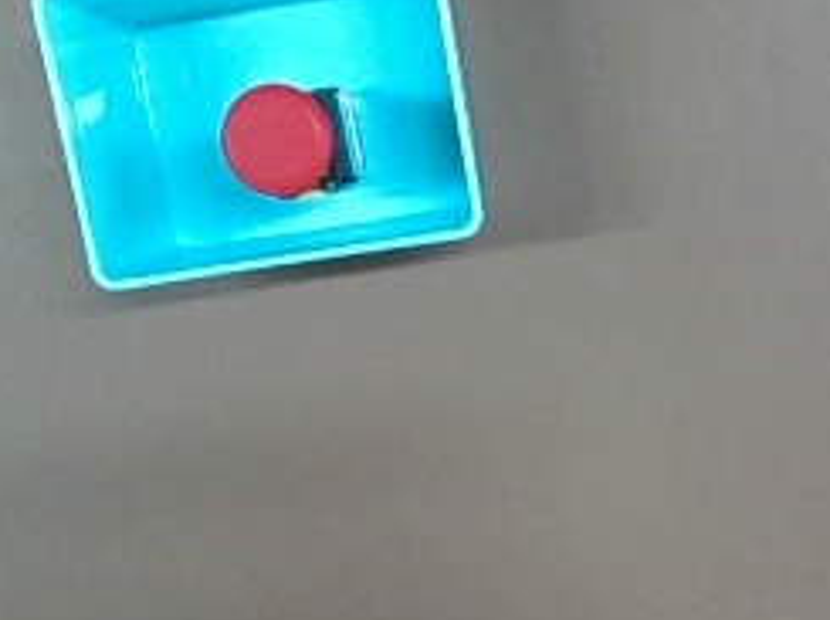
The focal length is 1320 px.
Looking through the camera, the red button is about 450 mm away.
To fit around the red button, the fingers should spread 39 mm.
